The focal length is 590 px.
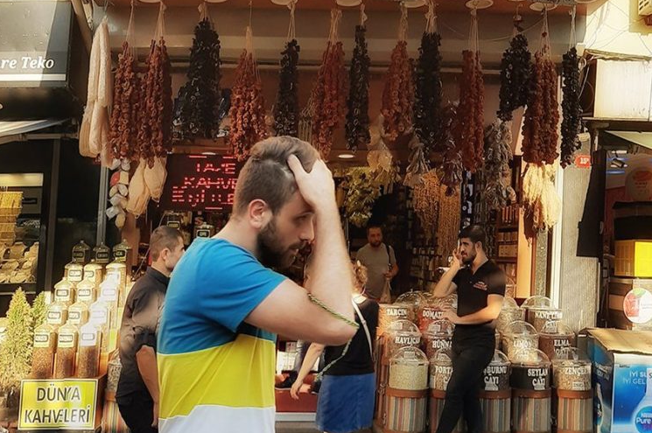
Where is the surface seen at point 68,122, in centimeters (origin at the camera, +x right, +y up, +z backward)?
(-312, 114, -718)

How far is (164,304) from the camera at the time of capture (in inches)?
70.5

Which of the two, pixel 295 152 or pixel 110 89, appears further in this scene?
pixel 110 89

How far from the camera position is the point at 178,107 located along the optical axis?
19.6 feet

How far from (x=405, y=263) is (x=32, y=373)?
6.56m

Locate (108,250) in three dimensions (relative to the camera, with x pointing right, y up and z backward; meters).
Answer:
(-2.48, -0.39, -6.70)

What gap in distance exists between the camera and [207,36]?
5731 mm

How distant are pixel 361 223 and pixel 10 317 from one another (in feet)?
17.4

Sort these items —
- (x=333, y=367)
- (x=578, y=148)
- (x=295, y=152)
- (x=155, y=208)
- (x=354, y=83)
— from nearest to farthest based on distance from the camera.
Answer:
1. (x=295, y=152)
2. (x=333, y=367)
3. (x=354, y=83)
4. (x=578, y=148)
5. (x=155, y=208)

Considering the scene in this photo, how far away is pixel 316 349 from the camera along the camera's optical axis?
16.3ft

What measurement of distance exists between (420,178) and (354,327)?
15.4 feet

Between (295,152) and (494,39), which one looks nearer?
(295,152)

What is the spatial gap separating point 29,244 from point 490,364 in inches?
224

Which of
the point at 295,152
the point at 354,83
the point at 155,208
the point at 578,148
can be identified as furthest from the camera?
the point at 155,208

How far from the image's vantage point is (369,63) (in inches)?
238

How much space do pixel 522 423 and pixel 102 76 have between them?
5.40 m

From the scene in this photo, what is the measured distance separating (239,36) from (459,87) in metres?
2.67

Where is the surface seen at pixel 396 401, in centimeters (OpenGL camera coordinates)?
(70, -183, -580)

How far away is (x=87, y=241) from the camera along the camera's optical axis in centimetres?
703

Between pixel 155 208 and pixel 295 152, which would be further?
pixel 155 208

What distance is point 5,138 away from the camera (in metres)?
6.07

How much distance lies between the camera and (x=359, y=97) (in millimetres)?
5781

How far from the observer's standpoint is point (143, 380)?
3980 millimetres
